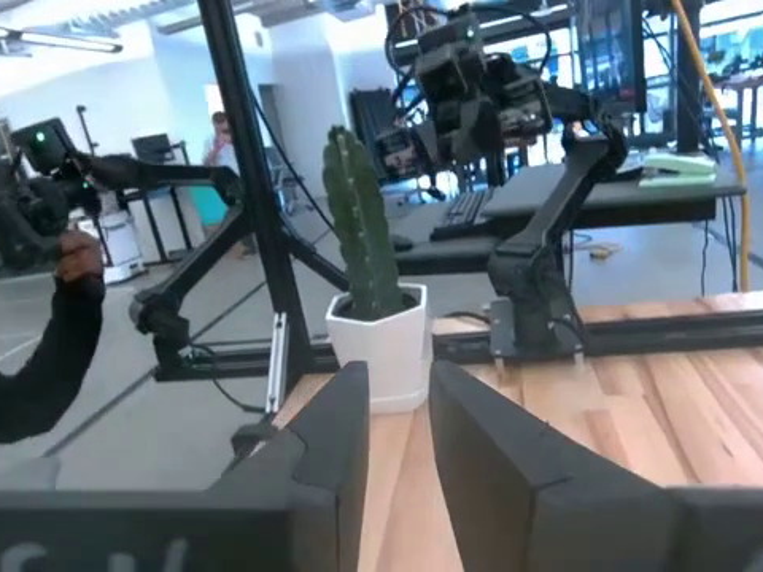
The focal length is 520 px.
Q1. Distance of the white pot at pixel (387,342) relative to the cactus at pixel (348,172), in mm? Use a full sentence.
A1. The Euclidean distance from the cactus at pixel (348,172) to the white pot at pixel (387,342) measures 209 mm.

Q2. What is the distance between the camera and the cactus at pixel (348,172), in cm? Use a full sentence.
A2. The estimated depth of the cactus at pixel (348,172) from the camera is 60.0 cm.

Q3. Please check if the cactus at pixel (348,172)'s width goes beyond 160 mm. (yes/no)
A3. No.

